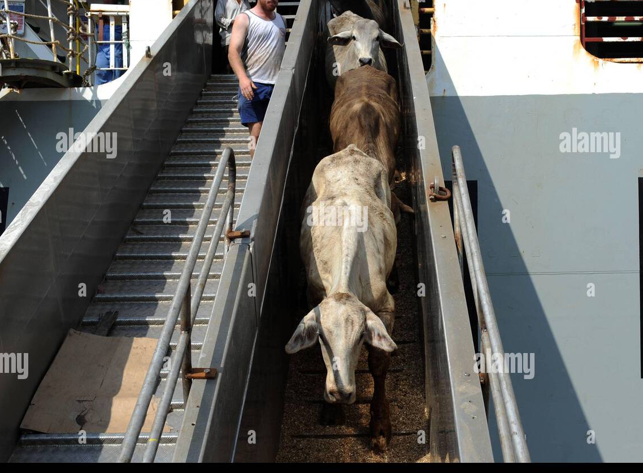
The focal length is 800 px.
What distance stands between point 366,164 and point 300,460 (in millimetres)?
2579

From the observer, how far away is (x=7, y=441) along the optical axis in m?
5.63

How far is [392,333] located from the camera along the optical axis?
23.6 ft

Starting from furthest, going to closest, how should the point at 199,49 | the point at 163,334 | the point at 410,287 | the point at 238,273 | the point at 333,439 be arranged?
1. the point at 199,49
2. the point at 410,287
3. the point at 333,439
4. the point at 238,273
5. the point at 163,334

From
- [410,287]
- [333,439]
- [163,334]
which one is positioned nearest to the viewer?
[163,334]

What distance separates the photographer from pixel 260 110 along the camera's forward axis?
8386mm

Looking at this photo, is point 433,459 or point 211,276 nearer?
point 433,459

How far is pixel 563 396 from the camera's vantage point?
390 inches

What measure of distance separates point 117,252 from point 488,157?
5155 mm

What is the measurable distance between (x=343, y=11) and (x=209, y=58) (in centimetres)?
207

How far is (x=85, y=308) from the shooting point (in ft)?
22.8

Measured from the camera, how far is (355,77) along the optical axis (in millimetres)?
9096

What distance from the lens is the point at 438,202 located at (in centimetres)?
624

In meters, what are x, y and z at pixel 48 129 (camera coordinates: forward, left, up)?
(10.84, 3.67, 1.43)

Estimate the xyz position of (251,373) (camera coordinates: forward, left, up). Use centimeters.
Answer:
(543, 48, -93)

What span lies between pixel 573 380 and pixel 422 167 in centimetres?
461

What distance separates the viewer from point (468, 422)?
449 centimetres

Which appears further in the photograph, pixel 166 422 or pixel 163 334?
pixel 166 422

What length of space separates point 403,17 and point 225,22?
9.42 feet

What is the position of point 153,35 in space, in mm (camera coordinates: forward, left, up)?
(11734, 2445, 2933)

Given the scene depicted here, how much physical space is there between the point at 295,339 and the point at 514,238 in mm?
5747

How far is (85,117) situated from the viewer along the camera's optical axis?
10.9 metres
